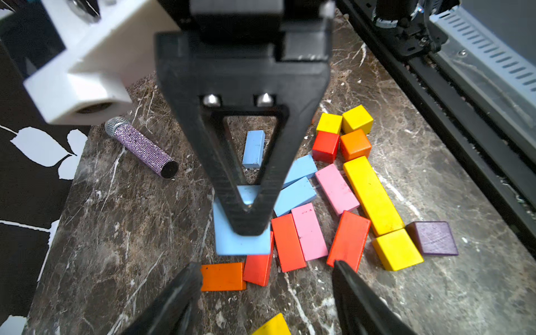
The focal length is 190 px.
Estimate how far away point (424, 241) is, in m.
0.184
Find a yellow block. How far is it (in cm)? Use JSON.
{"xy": [371, 193], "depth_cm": 22.9}
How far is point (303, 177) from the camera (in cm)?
26.7
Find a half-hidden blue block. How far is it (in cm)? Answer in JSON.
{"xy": [233, 244], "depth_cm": 10.0}
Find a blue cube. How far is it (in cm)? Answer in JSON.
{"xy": [252, 161], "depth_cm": 30.1}
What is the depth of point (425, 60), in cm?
29.8
